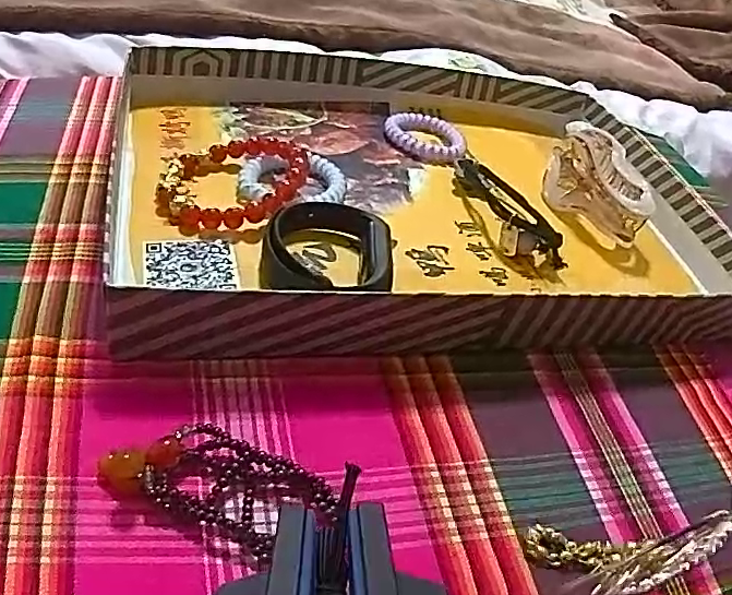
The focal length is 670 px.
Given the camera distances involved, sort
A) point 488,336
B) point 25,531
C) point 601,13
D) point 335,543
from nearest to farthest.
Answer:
1. point 335,543
2. point 25,531
3. point 488,336
4. point 601,13

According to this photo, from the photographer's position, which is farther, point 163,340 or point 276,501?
point 163,340

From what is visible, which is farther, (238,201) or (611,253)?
(611,253)

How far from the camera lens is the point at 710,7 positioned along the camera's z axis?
1238 millimetres

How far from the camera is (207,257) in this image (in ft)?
0.92

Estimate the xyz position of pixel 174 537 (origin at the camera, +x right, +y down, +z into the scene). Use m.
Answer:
(-0.056, 0.070, 0.183)

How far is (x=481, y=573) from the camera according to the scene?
0.20 m

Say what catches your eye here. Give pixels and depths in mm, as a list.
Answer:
- tray (431,321): 250 mm

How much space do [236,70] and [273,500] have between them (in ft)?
0.94

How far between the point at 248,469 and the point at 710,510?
0.596 ft

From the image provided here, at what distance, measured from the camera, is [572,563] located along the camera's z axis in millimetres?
204

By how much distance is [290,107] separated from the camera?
1.343 feet

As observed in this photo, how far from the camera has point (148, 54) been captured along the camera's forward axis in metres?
0.37

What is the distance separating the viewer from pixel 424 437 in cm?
23.5

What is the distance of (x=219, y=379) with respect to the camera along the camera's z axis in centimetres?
23.4

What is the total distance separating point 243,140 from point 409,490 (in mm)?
227

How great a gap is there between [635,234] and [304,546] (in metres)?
0.31

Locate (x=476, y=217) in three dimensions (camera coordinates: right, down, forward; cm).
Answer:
(5.8, -4.2, 34.9)
